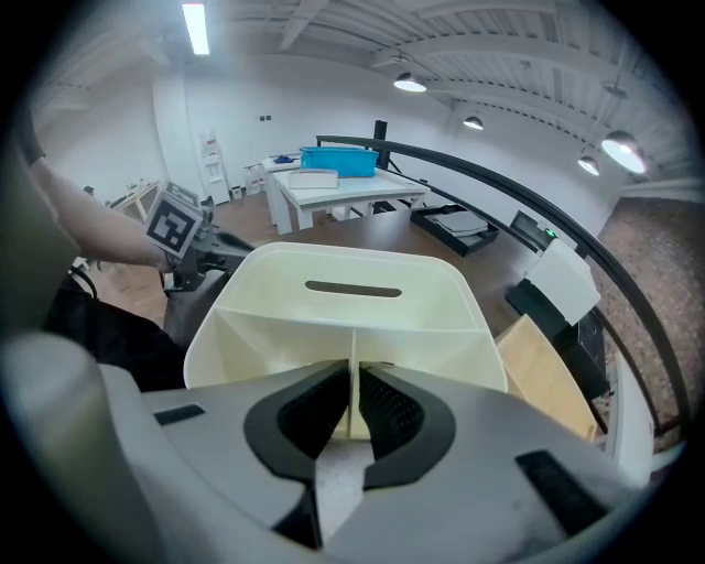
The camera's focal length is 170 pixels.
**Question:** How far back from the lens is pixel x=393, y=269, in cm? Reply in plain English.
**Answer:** Depth: 18.0 centimeters.

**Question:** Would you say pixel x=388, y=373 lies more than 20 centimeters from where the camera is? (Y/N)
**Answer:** N

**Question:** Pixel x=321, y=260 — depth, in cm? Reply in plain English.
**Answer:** I'd say 17.8 centimeters.

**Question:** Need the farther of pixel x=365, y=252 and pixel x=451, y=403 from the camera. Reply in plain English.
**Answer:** Pixel x=365, y=252, it's more distant.

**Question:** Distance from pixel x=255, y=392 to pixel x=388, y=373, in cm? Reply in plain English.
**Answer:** It's about 6.4 centimeters.

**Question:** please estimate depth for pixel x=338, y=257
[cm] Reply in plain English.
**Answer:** Close to 17.5 centimeters.

